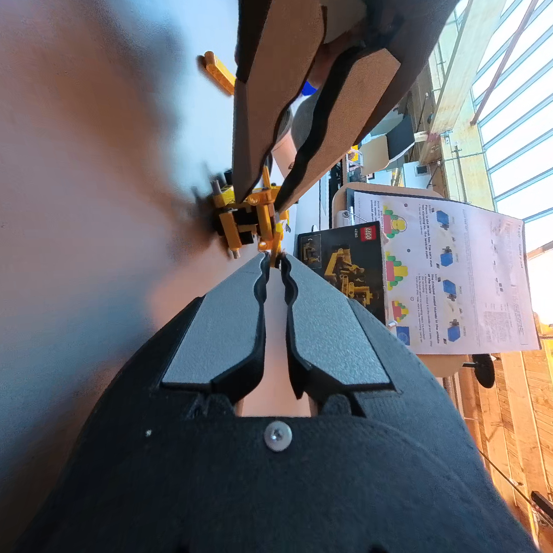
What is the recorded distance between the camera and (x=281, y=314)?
0.921ft

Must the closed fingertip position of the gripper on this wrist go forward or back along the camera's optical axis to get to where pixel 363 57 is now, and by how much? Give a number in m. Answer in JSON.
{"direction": "back", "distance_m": 0.044}

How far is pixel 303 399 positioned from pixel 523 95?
7743 millimetres

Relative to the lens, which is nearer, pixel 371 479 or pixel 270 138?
pixel 371 479

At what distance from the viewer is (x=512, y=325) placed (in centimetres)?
46.1

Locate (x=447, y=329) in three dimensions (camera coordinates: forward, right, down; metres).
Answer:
(0.402, 0.296, 0.091)

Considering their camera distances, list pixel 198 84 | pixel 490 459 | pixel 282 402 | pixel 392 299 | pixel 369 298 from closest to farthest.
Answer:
pixel 198 84
pixel 282 402
pixel 369 298
pixel 392 299
pixel 490 459

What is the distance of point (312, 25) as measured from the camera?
0.314 feet

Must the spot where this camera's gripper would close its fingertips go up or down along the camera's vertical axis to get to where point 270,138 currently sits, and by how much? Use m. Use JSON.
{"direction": "up", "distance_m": 0.058}

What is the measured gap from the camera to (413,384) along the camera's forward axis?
0.211 ft

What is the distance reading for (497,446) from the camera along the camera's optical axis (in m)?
4.612

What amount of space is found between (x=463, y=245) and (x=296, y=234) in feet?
1.079

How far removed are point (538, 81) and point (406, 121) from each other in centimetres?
525.1

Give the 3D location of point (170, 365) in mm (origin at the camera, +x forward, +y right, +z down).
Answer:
(68, -31, 26)

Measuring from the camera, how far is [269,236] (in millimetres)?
152

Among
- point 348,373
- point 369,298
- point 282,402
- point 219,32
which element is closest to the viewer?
point 348,373

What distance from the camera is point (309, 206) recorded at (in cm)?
47.1

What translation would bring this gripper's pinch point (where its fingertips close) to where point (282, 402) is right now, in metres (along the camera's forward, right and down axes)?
(0.118, 0.007, 0.161)

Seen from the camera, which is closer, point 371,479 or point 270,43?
point 371,479

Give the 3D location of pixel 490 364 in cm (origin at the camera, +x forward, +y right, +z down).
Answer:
(215.3, 199.0, 81.4)

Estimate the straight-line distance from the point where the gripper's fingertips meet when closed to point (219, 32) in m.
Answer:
0.178

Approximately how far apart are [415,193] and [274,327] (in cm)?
38.8

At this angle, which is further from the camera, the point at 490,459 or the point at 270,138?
the point at 490,459

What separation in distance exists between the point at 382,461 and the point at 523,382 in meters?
5.957

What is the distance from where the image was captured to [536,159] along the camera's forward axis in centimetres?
466.0

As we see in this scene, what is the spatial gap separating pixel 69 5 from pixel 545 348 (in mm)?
5143

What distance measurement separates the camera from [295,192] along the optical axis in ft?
0.481
